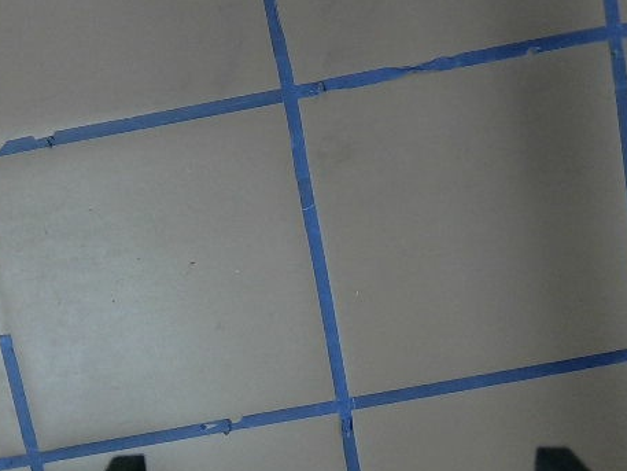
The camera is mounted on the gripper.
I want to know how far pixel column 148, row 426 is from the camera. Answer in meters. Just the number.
0.493
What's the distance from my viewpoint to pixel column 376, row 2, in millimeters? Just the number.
461
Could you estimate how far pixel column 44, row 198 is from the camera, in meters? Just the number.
0.470
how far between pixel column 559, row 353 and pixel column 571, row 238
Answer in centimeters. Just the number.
8.9
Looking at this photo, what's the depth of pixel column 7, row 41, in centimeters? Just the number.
45.6
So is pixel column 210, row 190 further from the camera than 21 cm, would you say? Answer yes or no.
Yes
